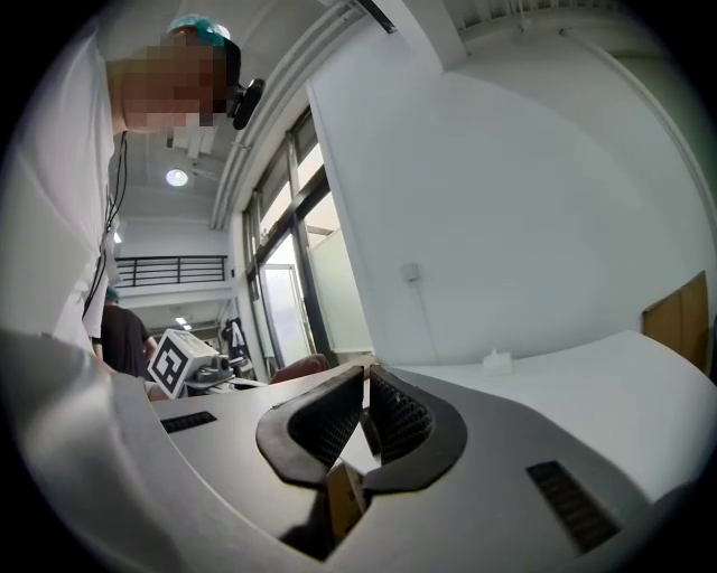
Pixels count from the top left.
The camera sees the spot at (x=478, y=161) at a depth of 61.1 centimetres.
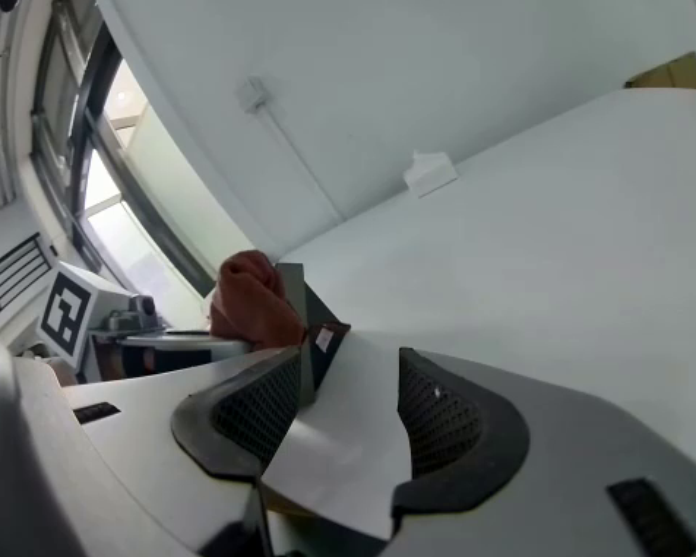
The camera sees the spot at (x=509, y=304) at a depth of 15.2 centimetres.
